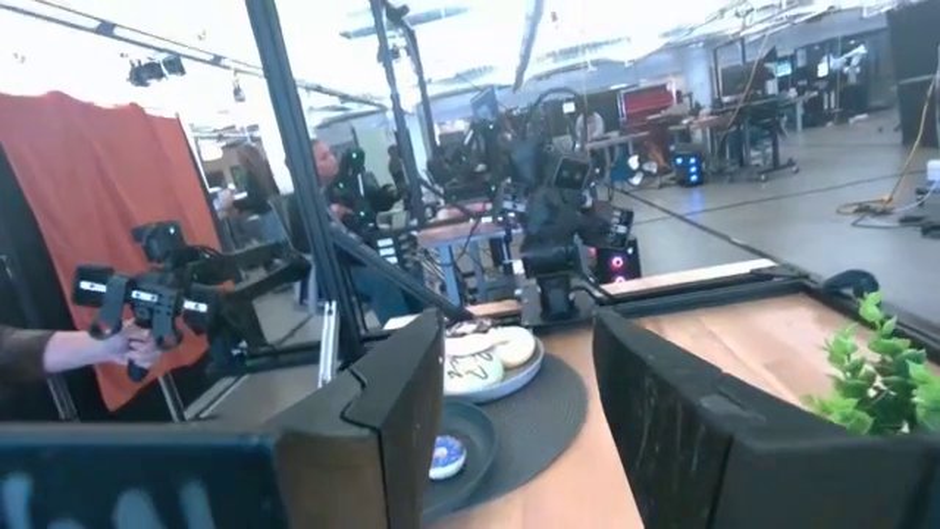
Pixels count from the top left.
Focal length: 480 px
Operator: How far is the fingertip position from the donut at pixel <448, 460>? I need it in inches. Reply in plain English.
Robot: Straight-line range from the fingertips to the donut at pixel <448, 460>: 15.0 inches.
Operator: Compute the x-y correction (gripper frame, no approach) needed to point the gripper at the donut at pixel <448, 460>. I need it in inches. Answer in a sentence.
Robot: The alignment correction needed for the donut at pixel <448, 460> in the gripper frame is 1.2 inches to the left and 10.9 inches down.
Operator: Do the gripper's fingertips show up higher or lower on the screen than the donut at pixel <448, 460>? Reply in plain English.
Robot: The gripper's fingertips are higher in the photo.
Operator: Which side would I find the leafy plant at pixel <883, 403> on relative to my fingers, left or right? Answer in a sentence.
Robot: To reach the leafy plant at pixel <883, 403>, the hand has to go right.
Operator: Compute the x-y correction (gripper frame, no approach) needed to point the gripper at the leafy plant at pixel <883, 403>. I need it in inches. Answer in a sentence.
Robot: To center the leafy plant at pixel <883, 403> on the tool axis, the gripper moves 8.0 inches to the right and 3.9 inches down.
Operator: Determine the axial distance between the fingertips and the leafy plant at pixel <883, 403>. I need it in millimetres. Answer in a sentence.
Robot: Along the gripper's pointing direction, the leafy plant at pixel <883, 403> lies ahead of the fingertips by 109 millimetres.
